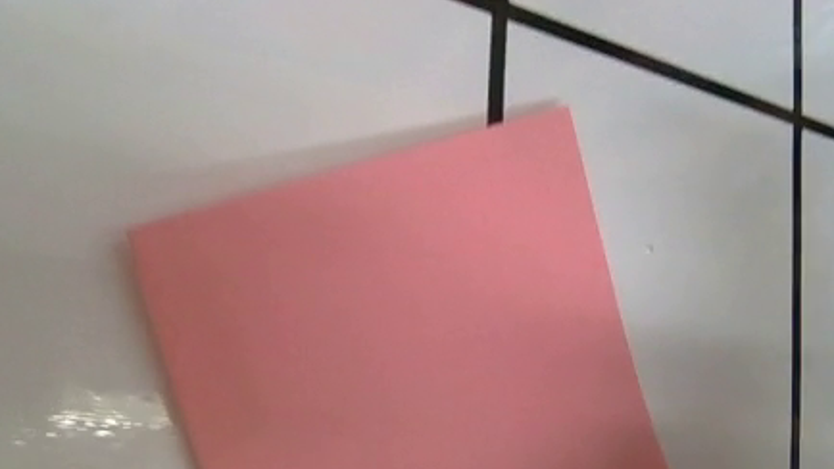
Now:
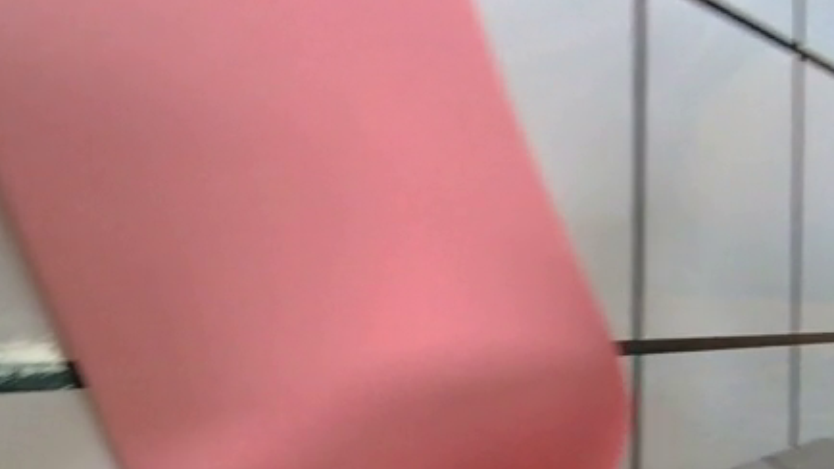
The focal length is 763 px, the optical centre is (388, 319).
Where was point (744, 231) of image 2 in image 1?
out of view
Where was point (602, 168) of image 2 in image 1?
[746, 321]
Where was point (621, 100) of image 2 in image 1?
[768, 252]
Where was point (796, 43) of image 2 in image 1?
out of view
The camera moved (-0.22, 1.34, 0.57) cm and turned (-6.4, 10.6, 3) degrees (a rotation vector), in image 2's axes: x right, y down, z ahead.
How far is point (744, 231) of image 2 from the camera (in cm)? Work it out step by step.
Same point in image 1: out of view, so can't triangulate
Estimated depth ≈ 23.8 cm
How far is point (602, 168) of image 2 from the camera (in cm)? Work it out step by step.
Same point in image 1: (746, 321)
Lens distortion: small
Without the rotation = (746, 321) rotated by (6.4, -10.6, -3) degrees = (585, 224)
Parallax in y = 224 - 168 = 56 px
Pixels from centre = 224 - 319 = -95 px
Depth = (focal length × move down - pixels from centre × move ahead) / parallax = (763 × 1.34 - (-95) × 0.57) / 56 = (1022.42 - (-54.15)) / 56 = 1076.57 / 56 = 19.2 cm
